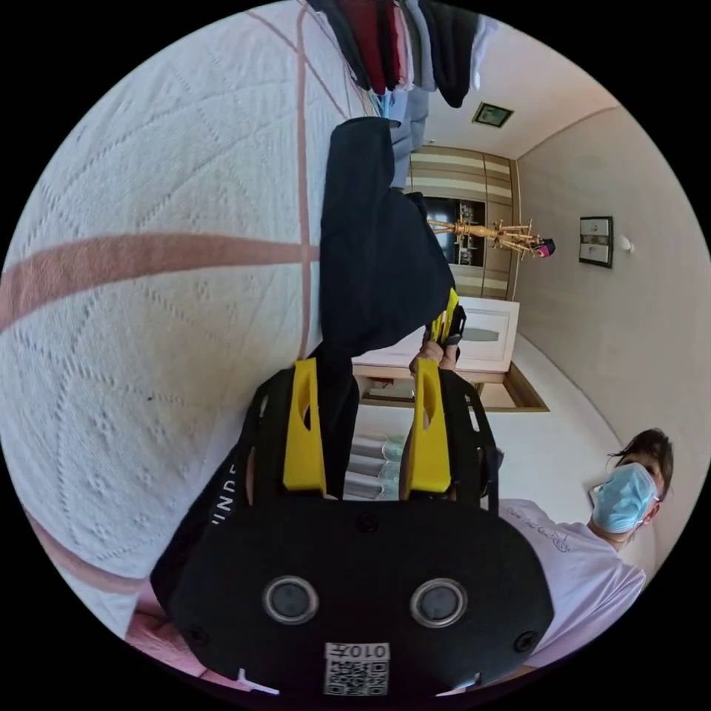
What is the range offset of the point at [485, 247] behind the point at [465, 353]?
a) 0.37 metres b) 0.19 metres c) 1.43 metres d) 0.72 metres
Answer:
d
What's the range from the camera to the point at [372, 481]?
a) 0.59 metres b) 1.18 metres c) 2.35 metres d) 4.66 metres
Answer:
b
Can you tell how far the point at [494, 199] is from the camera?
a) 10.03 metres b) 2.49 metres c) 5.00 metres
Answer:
b
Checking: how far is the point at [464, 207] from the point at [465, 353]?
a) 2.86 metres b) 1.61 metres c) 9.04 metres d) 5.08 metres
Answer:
a
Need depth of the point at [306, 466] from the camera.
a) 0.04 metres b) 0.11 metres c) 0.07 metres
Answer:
c
